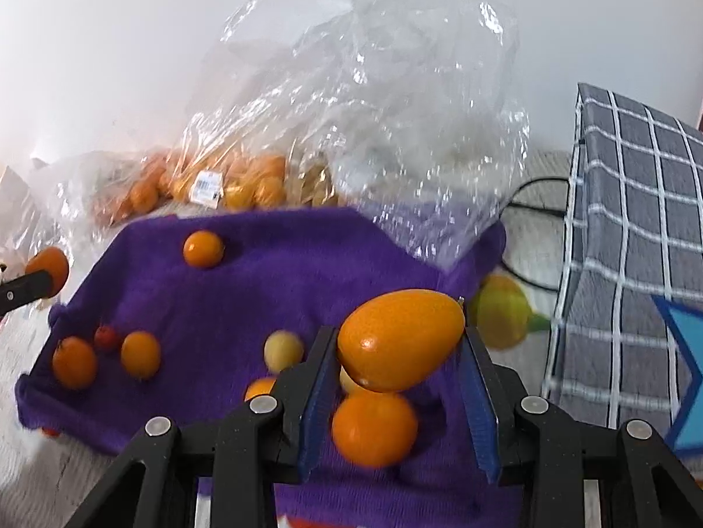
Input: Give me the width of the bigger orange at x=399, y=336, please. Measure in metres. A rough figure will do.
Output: Probably around 0.03 m.
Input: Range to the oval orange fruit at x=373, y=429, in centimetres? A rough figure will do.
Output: Approximately 15 cm.
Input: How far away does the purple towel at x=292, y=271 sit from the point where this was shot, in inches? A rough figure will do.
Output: Depth: 11 in.
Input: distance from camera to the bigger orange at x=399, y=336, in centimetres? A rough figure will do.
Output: Somewhere near 10 cm.
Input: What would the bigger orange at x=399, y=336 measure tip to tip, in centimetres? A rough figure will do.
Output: It comes to about 4 cm.
